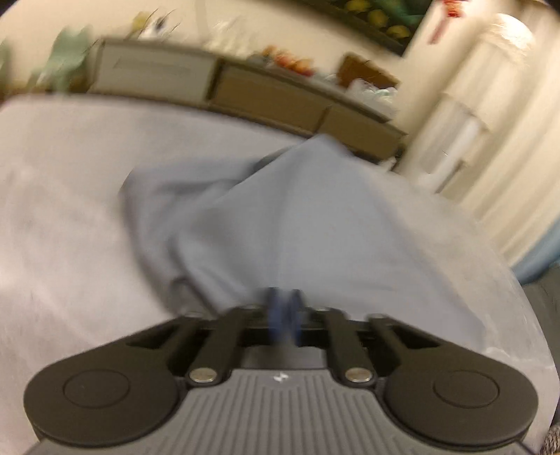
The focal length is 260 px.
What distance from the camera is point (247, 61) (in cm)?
99.6

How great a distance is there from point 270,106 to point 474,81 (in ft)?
4.716

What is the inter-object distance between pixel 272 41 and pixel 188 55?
0.548 metres

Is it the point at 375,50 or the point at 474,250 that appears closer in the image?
the point at 474,250

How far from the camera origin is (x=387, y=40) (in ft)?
3.831

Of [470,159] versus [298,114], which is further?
[470,159]

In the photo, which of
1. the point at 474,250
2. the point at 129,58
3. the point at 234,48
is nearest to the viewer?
the point at 474,250

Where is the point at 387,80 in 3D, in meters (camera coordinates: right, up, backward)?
(0.698, 1.054, -1.421)

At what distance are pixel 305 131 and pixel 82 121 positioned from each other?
1222 millimetres

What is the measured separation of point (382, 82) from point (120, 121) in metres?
1.703

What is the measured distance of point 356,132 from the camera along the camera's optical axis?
1.362 metres

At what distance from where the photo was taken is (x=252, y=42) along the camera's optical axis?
3.485 ft

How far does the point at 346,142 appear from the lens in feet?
4.612

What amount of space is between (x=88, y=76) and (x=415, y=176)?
232.0cm

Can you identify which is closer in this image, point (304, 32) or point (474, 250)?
point (474, 250)

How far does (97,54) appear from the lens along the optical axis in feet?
2.474

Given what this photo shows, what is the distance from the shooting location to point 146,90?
3.213ft

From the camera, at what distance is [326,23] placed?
1132mm

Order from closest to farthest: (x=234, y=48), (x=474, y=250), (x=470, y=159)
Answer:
(x=474, y=250), (x=234, y=48), (x=470, y=159)

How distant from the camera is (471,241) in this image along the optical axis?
520 millimetres

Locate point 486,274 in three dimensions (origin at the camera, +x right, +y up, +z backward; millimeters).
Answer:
(448, -81, -444)

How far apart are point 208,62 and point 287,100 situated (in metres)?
0.435

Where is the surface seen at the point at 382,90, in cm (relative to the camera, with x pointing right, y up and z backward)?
(57.0, 84.6, -125.1)
